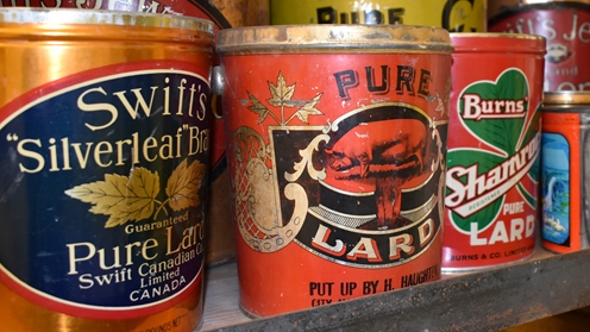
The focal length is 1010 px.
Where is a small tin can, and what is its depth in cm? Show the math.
Pixel: (333, 158)
Endpoints: (324, 304), (343, 27)
Size in the image = sqrt((343 - 324)^2 + (304 - 27)^2) = 278 px
Physical size: about 20.3 cm
Distance from the camera = focal length * physical size / size in the image = 1010 * 20.3 / 278 = 73.8 cm
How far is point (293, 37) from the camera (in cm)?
72.9
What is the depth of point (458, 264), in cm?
87.9
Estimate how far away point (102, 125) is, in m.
0.66
